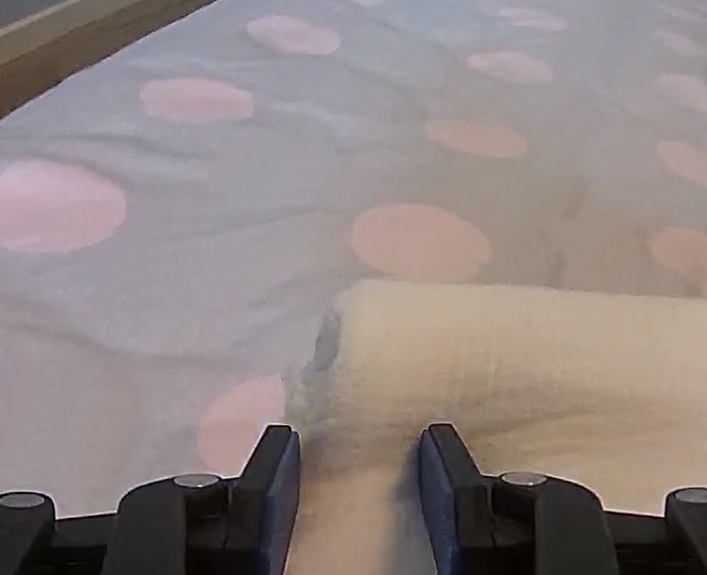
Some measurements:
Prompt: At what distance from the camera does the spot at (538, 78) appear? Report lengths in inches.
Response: Approx. 25.4 in.

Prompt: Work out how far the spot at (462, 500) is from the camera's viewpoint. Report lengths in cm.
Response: Approx. 10.6 cm.

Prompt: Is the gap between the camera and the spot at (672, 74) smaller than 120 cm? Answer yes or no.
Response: Yes.

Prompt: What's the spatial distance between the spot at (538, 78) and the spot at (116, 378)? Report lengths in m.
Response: Approx. 0.464 m.

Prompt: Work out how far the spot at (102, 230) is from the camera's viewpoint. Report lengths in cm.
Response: Approx. 38.1 cm.

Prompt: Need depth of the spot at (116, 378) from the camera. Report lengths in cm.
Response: Approx. 31.5 cm.

